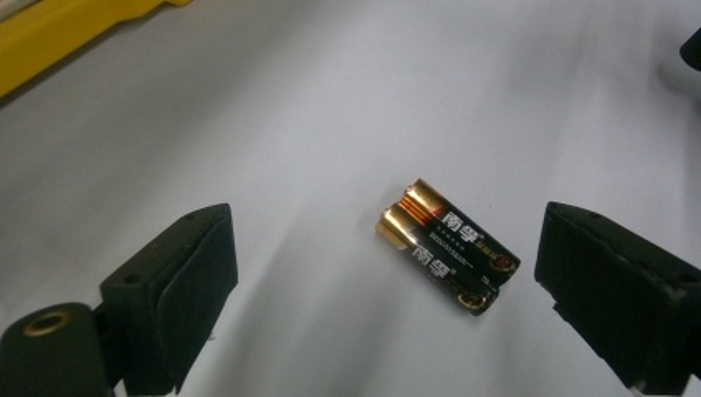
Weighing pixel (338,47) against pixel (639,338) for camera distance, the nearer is pixel (639,338).
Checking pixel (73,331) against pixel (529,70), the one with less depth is pixel (73,331).
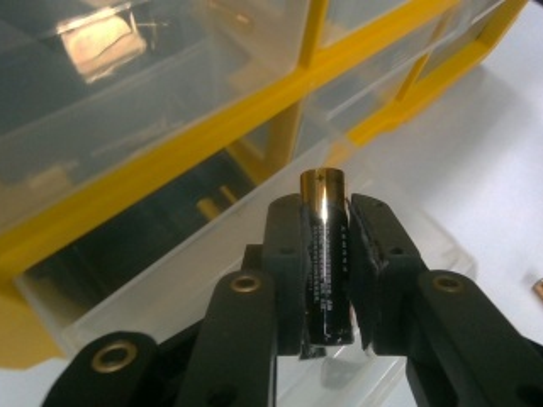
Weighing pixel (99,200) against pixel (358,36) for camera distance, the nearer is pixel (99,200).
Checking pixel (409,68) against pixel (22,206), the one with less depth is pixel (22,206).
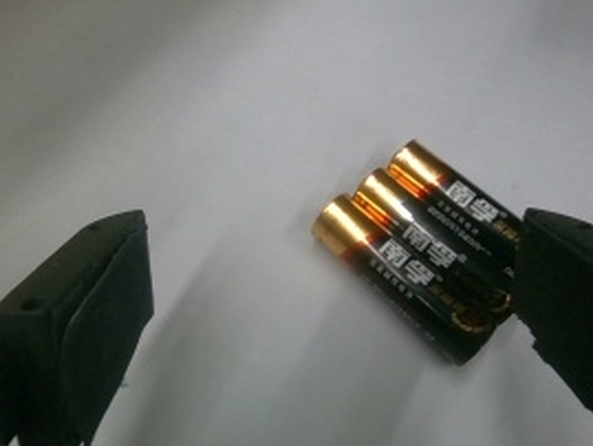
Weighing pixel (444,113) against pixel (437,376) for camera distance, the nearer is pixel (437,376).
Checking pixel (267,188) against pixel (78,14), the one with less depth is pixel (267,188).
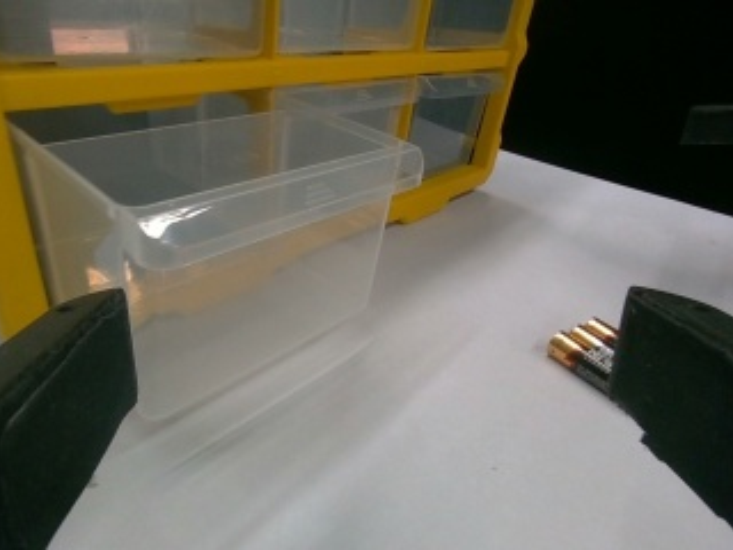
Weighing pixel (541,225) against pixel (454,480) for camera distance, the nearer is pixel (454,480).
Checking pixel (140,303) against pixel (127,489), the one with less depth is pixel (140,303).
